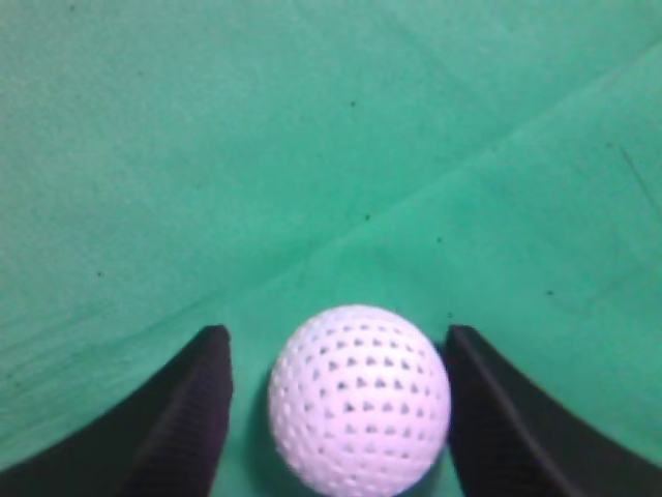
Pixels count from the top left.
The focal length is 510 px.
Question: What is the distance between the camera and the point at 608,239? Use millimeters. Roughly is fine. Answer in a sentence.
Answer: Measured from the camera, the point at 608,239 is 139 millimeters away.

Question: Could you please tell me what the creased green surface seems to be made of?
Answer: It seems to be made of cloth or a similar thin, flexible sheet material.

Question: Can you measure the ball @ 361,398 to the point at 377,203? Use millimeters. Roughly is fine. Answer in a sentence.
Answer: A straight line from the ball @ 361,398 to the point at 377,203 would be 56 millimeters long.

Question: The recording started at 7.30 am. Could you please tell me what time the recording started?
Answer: The recording started at 7.30 am.

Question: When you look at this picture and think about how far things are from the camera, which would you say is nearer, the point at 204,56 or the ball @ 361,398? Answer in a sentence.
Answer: Measured from the camera, the closer of the point at 204,56 and the ball @ 361,398 is the ball @ 361,398.

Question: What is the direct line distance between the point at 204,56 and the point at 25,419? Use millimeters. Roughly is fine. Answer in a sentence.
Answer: Between the point at 204,56 and the point at 25,419, the distance is 112 millimeters.

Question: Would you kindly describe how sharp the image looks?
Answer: Rather soft and slightly blurry

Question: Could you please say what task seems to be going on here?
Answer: The gripper seems to be positioned to pick up or put down a dimpled ball.

